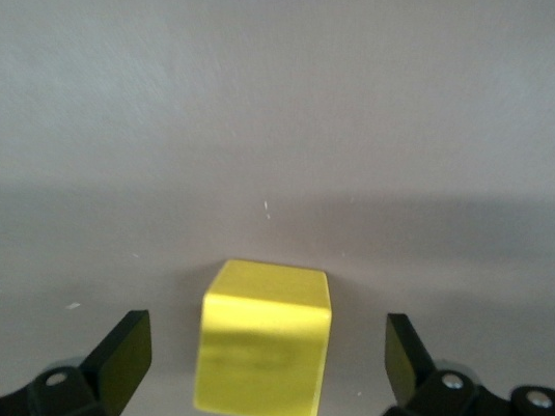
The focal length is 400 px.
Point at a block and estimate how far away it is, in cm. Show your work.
Location: (266, 353)
Endpoints: (199, 333), (326, 350)
Span in the image = √((326 − 199)² + (350 − 333)²) = 128 px
Actual span ≈ 4.9 cm
Distance from the camera = focal length × actual span ÷ span in the image = 400 × 4.9 ÷ 128 = 15.3 cm
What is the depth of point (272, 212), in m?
0.197
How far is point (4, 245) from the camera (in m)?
0.199
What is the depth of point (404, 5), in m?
0.188
